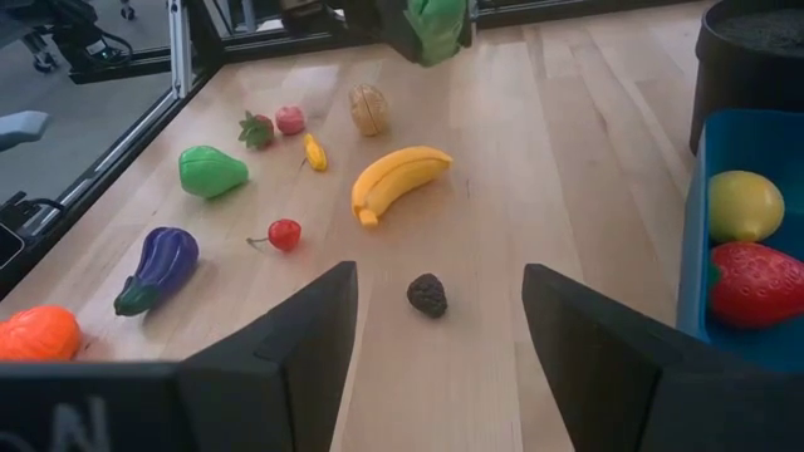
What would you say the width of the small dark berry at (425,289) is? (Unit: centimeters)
2.7 cm
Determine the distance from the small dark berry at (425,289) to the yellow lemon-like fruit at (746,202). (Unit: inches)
7.6 in
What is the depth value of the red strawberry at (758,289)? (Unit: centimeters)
20.0 cm
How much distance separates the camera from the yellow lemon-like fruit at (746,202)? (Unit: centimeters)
23.4 cm
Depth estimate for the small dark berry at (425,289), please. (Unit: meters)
0.258 m
